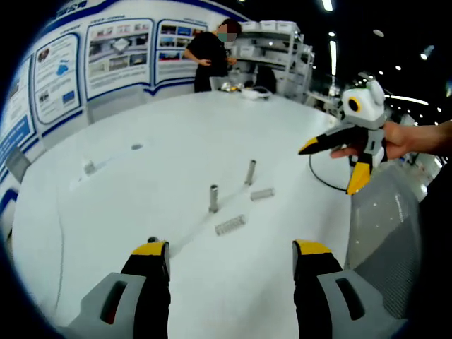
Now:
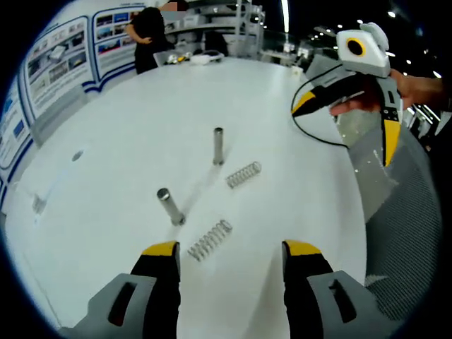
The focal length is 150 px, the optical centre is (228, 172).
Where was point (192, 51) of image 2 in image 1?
[244, 82]
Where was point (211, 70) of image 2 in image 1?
[258, 106]
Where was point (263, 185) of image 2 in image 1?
[273, 204]
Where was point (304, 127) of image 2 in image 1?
[316, 171]
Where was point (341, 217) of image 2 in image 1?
[325, 240]
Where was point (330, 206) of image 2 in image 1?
[318, 230]
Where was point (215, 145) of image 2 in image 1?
[248, 172]
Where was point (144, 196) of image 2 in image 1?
[193, 190]
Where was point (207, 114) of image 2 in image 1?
[248, 147]
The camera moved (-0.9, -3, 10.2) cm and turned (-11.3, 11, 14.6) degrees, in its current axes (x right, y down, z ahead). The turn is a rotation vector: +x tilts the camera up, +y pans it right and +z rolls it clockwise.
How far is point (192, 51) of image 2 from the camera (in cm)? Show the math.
Match in image 1: (244, 82)
Lens distortion: too large to triangulate
Estimated depth: about 174.4 cm
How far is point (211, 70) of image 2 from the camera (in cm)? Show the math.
Match in image 1: (258, 106)
Lens distortion: too large to triangulate
Estimated depth: about 69.0 cm
